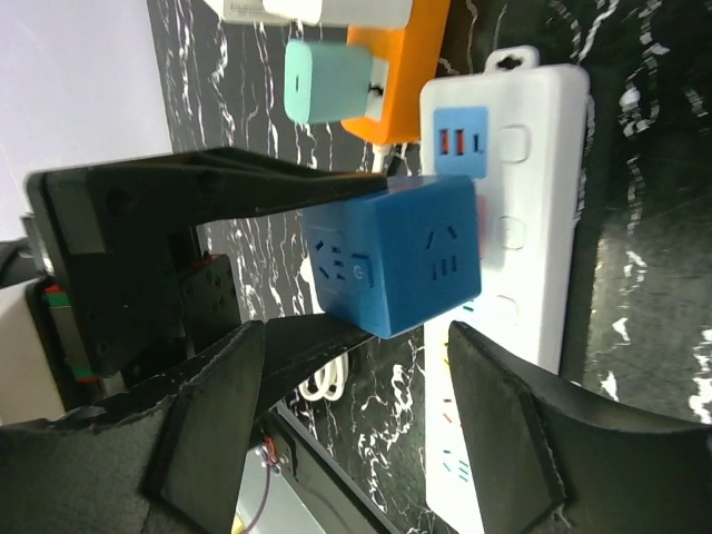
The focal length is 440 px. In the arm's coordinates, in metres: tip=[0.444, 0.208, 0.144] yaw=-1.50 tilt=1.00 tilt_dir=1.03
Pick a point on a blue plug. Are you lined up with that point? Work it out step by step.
Blue plug: at (401, 267)
Going straight down, the gripper lands at: (524, 263)
Offset right in the picture ≈ -0.014 m
Offset up in the picture ≈ 0.010 m
Picture right, in the arm's axes = (cos(yaw), sin(yaw)) = (cos(-1.50), sin(-1.50)) = (0.071, -0.997)
Picture up, in the arm's axes = (-sin(yaw), cos(yaw)) = (0.997, 0.071)
Move = offset right × picture right + offset up × picture up = -0.014 × (0.071, -0.997) + 0.010 × (0.997, 0.071) = (0.009, 0.015) m
New position = tip + move = (0.444, 0.208) + (0.009, 0.015) = (0.453, 0.223) m
Distance to move = √(0.009² + 0.015²) = 0.017 m
Lined up (within 0.02 m)? 0.017 < 0.02, so yes
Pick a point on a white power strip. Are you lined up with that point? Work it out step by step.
White power strip: at (523, 200)
Going straight down, the gripper lands at: (524, 263)
Offset right in the picture ≈ -0.004 m
Offset up in the picture ≈ 0.029 m
Picture right, in the arm's axes = (cos(yaw), sin(yaw)) = (cos(-1.50), sin(-1.50)) = (0.071, -0.997)
Picture up, in the arm's axes = (-sin(yaw), cos(yaw)) = (0.997, 0.071)
Move = offset right × picture right + offset up × picture up = -0.004 × (0.071, -0.997) + 0.029 × (0.997, 0.071) = (0.029, 0.006) m
New position = tip + move = (0.444, 0.208) + (0.029, 0.006) = (0.473, 0.214) m
Distance to move = √(0.029² + 0.006²) = 0.030 m
Lined up (within 0.02 m)? 0.030 ≥ 0.02, so no
